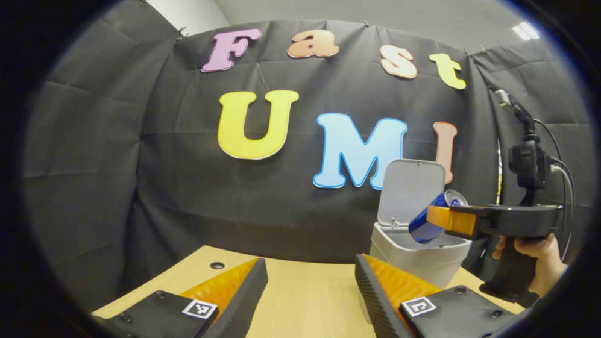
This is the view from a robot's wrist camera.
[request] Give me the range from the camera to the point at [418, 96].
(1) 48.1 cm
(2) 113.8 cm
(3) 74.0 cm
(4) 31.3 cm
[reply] (3) 74.0 cm
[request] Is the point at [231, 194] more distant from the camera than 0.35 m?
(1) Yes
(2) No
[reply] (1) Yes
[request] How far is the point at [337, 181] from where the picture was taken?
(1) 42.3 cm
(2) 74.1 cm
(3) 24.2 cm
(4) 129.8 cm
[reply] (2) 74.1 cm
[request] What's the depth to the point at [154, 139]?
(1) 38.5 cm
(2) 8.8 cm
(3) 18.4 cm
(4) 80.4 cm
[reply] (4) 80.4 cm
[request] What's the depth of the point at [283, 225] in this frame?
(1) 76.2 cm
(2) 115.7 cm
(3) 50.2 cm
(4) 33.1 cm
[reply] (1) 76.2 cm
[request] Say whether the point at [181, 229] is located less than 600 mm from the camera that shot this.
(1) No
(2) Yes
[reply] (1) No
